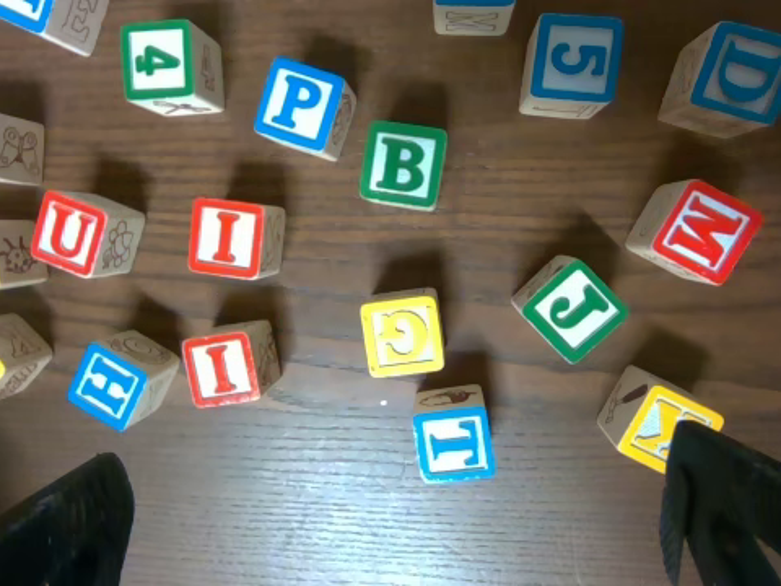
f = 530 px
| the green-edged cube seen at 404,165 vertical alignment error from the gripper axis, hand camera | up by 3cm |
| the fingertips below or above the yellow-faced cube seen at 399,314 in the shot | below |
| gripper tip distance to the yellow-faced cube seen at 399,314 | 12cm |
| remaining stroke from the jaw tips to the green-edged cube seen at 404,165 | 13cm |
